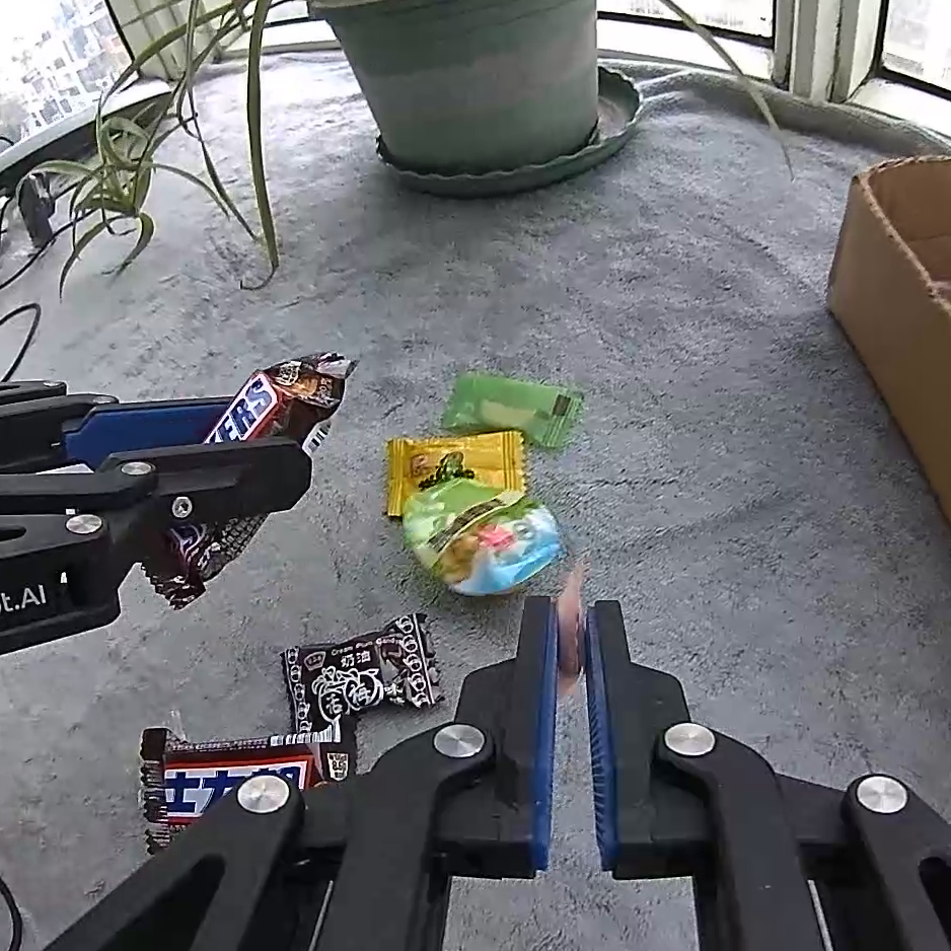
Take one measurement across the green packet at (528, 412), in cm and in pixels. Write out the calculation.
True span ≈ 4.9 cm
Edges: (447, 399), (577, 421)
Apparent span = √((577 − 447)² + (421 − 399)²) = 132 px
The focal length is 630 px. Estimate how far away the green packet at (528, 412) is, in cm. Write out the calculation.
Depth = focal length × true span ÷ apparent span = 630 × 4.9 ÷ 132 = 23.4 cm
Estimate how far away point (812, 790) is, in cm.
7.1
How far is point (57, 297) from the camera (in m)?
0.333
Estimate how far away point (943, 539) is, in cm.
17.4
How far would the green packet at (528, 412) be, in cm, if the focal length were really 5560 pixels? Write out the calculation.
Depth = focal length × true span ÷ apparent span = 5560 × 4.9 ÷ 132 = 206.4 cm
